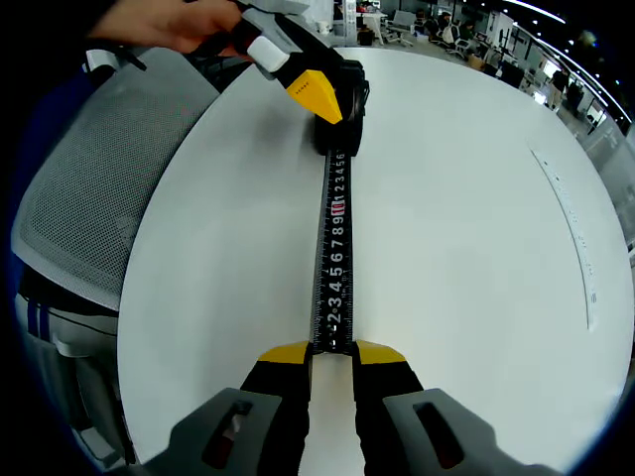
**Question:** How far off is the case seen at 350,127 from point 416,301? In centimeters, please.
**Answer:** Roughly 14.9 cm in a straight line.

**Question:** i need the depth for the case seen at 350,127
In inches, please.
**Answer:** Looks like 6.4 in.

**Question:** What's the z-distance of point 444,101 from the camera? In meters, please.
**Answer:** About 0.241 m from the camera.

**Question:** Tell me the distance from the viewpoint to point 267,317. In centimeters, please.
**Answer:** Looks like 13.8 cm.

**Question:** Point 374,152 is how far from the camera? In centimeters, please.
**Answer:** Somewhere near 19.3 cm.

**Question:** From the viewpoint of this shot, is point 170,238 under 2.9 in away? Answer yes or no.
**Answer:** no

